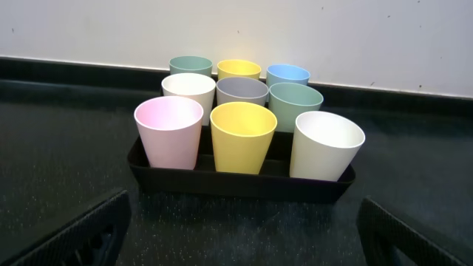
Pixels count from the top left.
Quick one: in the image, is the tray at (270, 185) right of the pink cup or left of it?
right
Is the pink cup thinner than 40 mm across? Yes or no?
no
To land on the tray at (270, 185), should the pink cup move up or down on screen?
down
